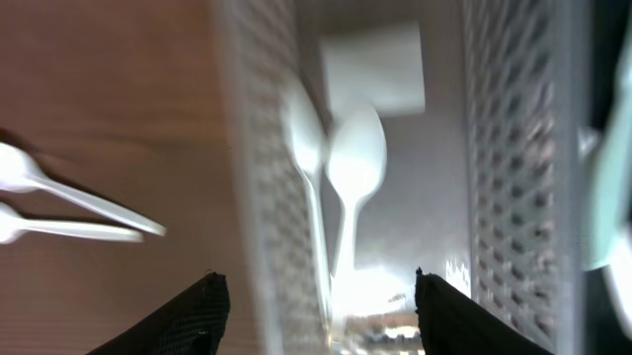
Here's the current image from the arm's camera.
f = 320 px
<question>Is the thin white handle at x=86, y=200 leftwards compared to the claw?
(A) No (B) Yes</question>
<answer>(B) Yes</answer>
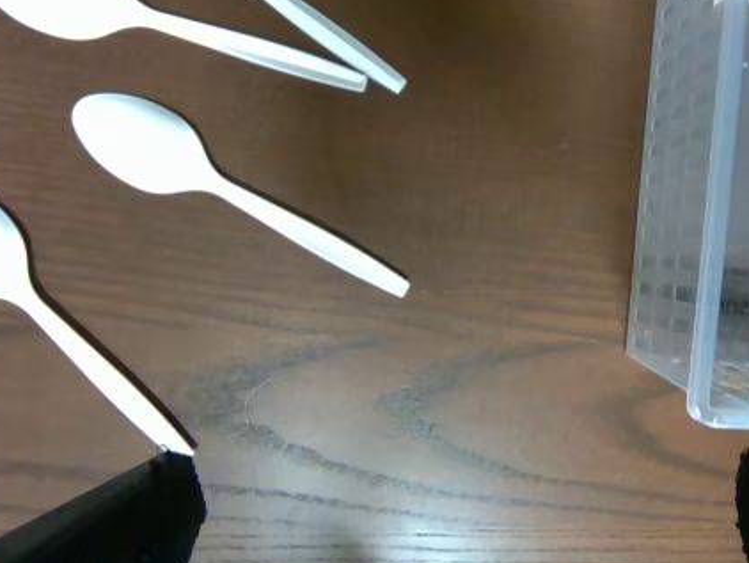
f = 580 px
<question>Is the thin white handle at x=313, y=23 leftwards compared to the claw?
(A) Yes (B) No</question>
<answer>(A) Yes</answer>
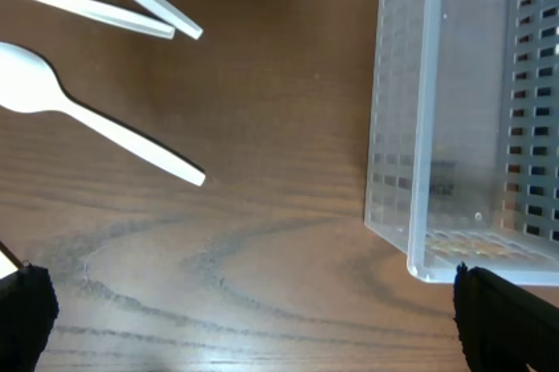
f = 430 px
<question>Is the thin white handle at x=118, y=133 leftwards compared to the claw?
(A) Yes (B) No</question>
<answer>(A) Yes</answer>
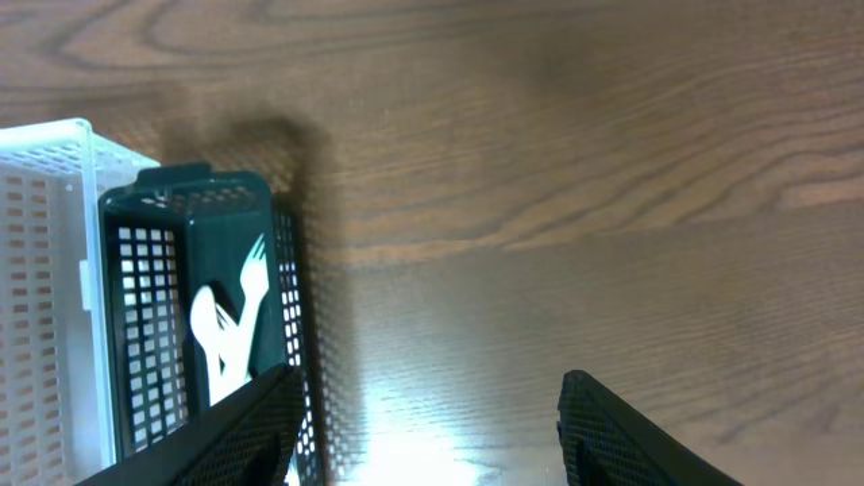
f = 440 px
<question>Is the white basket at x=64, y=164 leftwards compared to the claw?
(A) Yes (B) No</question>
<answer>(A) Yes</answer>
